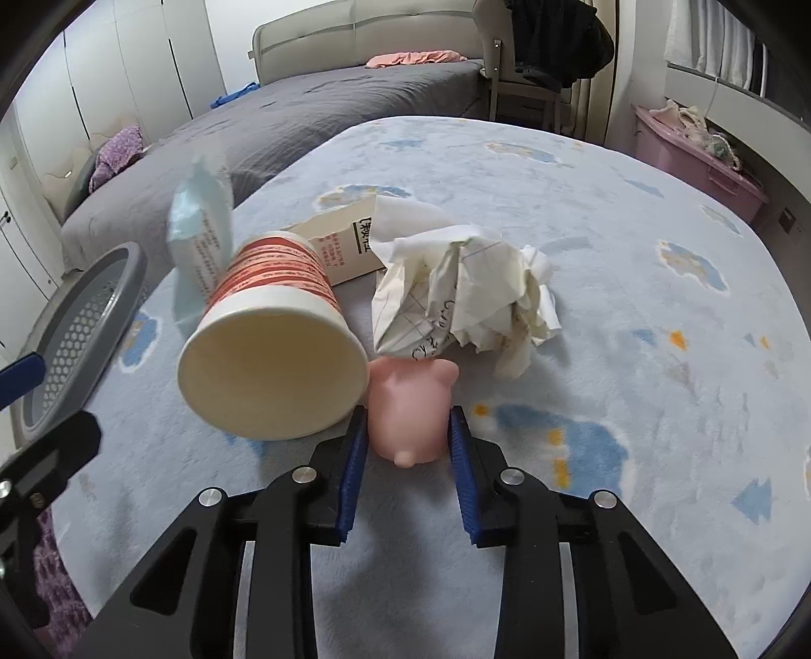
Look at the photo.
If you read the photo like a line of English text, does the light blue patterned cover seen at (668, 394) come after or before the middle?

after

If x were measured rightward from the left edge, which of the light blue patterned cover seen at (668, 394) and the image centre would have the higher x, the object or the centre?

the object

